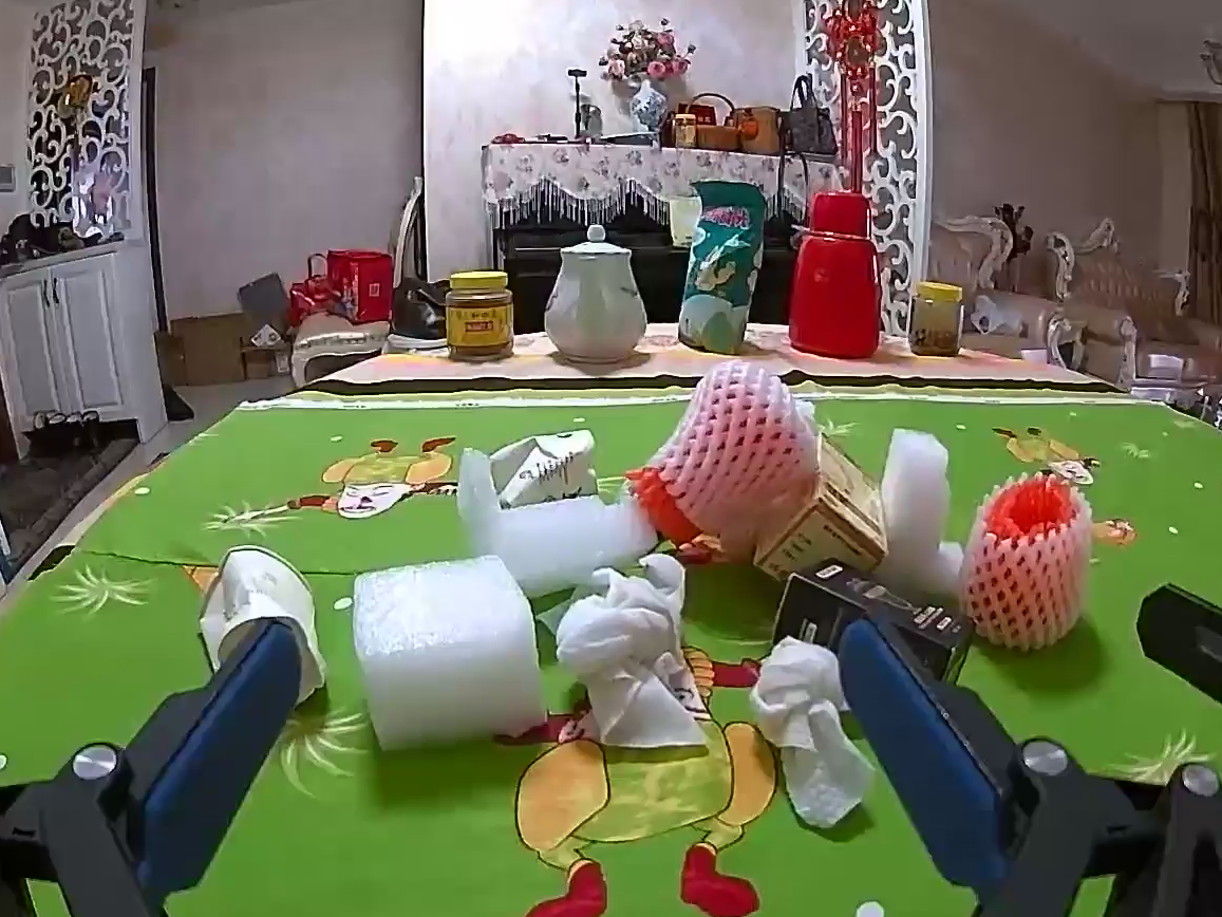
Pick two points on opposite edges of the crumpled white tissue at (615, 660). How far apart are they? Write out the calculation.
True size ≈ 4.7 cm
Endpoints: (562, 668), (682, 651)
Size in pixels = sqrt((682 - 562)^2 + (668 - 651)^2) = 121 px
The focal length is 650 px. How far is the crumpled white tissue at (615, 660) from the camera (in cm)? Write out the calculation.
Depth = focal length * true size / size in pixels = 650 * 4.7 / 121 = 25.2 cm
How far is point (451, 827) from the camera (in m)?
0.196
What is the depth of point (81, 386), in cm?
253.7
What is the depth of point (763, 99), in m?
2.706
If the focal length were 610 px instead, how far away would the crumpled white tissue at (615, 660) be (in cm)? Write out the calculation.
Depth = focal length * true size / size in pixels = 610 * 4.7 / 121 = 23.7 cm
